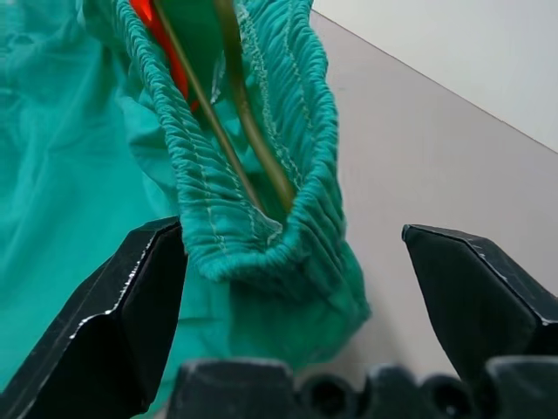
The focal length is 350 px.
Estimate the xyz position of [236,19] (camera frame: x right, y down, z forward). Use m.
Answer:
(-0.014, -0.068, 0.127)

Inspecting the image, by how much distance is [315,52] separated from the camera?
100mm

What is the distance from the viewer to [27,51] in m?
0.246

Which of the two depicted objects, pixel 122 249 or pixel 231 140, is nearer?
pixel 122 249

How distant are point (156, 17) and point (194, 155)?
0.260 ft

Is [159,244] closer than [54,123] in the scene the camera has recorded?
Yes

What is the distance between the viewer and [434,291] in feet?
0.290

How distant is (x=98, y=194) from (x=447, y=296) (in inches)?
8.05

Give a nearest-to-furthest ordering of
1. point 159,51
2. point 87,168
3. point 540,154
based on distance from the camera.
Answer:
point 159,51 → point 87,168 → point 540,154

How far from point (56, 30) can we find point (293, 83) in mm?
238

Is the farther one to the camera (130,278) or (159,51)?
(159,51)

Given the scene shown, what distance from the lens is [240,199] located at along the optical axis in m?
0.090

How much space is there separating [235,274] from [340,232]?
3.6cm

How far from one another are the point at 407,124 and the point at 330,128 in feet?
0.808

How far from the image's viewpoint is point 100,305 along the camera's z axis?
0.195 ft

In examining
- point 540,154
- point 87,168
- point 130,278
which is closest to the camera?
point 130,278

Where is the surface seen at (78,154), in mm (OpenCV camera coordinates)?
(-129, -33, 223)

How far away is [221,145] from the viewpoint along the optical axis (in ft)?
0.410

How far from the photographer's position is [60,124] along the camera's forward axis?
0.746 feet

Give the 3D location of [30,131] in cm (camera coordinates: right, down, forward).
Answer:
(-16.5, -4.9, 22.9)

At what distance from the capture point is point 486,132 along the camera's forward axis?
31.3 cm

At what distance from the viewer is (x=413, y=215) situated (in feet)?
0.826

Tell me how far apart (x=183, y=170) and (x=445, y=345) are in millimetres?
77
